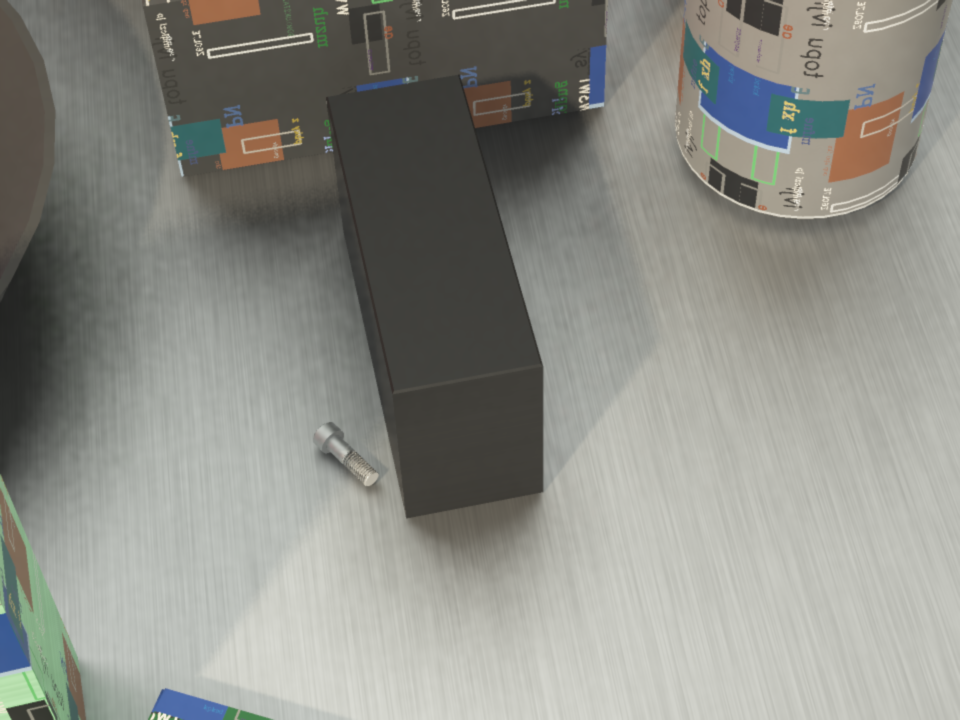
The scene depth at the spot at pixel 546,365 is fifty-three centimetres.
The distance of the block @ 438,297 from the spot at pixel 871,502 is about thirteen centimetres.
The block @ 438,297 lies at roughly forty-seven centimetres from the camera.
